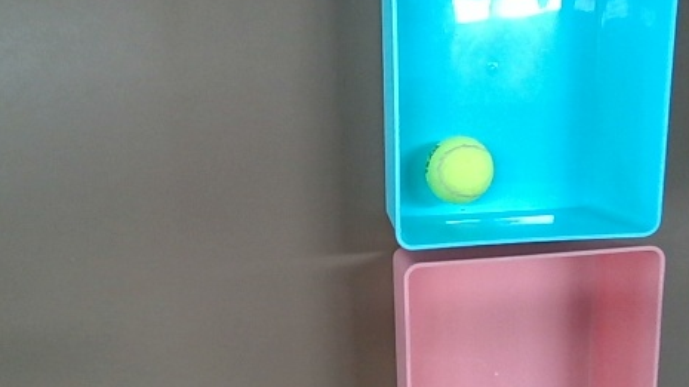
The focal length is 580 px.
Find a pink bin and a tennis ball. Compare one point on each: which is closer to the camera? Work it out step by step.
Pink bin: pixel (528, 350), depth ≈ 64.6 cm
Tennis ball: pixel (458, 172), depth ≈ 54.6 cm
Comparison: 54.6 < 64.6
Closer: tennis ball
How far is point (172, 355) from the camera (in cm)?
64.0
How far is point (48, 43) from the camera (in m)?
0.577
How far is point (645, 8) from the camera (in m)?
0.513
